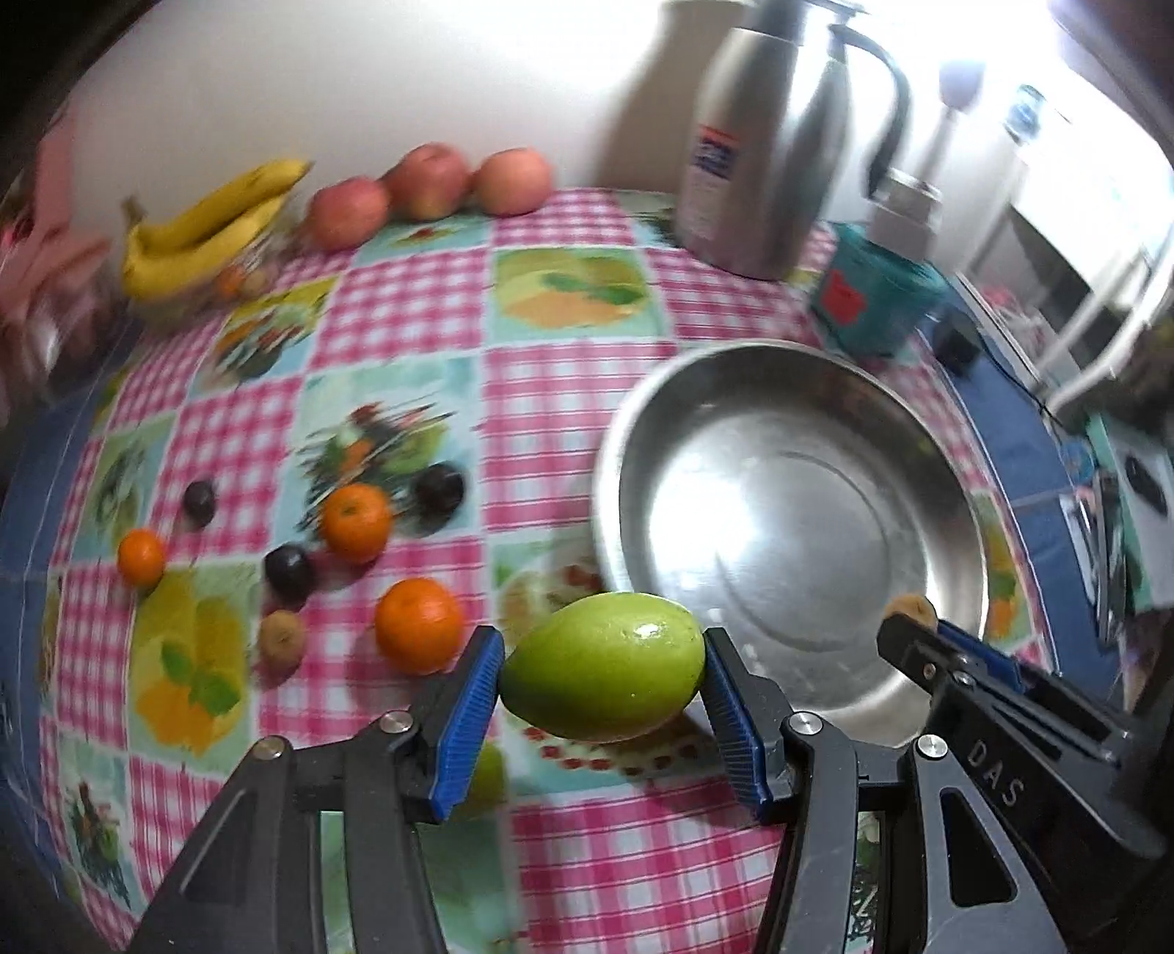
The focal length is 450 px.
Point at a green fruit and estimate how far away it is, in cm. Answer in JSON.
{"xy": [609, 667], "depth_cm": 9.8}
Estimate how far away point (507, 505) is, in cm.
21.8
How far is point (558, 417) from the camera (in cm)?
24.3
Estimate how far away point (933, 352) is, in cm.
31.8
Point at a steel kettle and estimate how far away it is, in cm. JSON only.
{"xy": [760, 173], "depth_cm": 24.3}
